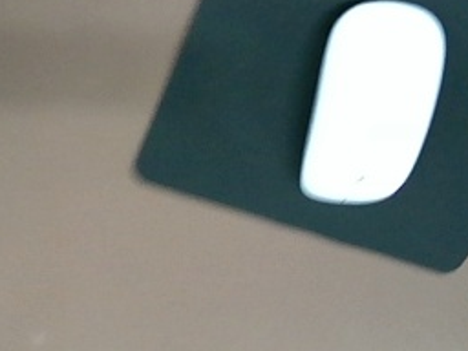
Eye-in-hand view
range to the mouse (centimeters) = 34.0
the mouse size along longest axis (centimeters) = 10.9
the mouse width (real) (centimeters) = 6.1
